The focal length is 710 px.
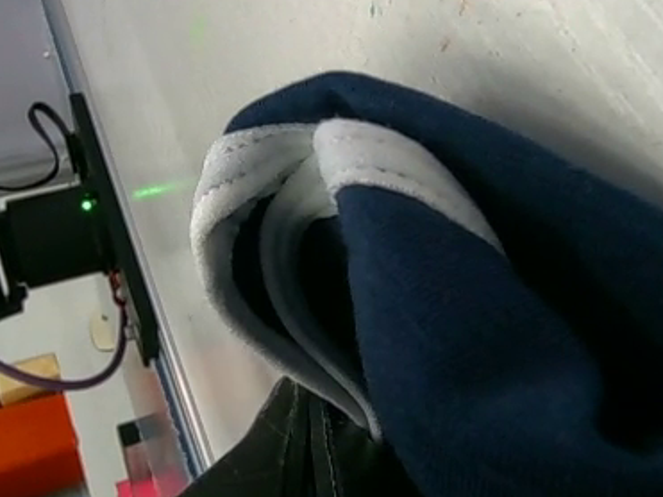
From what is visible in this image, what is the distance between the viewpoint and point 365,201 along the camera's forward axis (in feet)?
0.24

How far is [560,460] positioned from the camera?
62 millimetres

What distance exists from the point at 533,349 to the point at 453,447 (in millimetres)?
12

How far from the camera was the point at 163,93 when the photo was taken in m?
0.25

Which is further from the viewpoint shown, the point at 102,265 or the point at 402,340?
the point at 102,265

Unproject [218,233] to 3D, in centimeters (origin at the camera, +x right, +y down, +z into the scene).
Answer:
(-1.5, -0.2, 9.3)

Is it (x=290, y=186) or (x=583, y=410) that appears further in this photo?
(x=290, y=186)

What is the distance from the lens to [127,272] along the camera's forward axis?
1.436ft

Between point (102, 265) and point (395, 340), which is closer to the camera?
point (395, 340)

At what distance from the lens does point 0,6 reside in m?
0.65

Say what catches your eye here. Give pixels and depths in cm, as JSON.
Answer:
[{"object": "underwear", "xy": [554, 320], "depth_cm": 7.0}]

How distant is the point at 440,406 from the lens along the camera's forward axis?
0.07 metres

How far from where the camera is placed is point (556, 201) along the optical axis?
0.234ft

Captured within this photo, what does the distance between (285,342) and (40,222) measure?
1.258 feet

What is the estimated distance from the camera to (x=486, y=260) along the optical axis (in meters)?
0.07

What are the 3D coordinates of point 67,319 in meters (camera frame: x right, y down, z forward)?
(-0.711, 0.190, 1.873)

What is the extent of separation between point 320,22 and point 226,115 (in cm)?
7.1
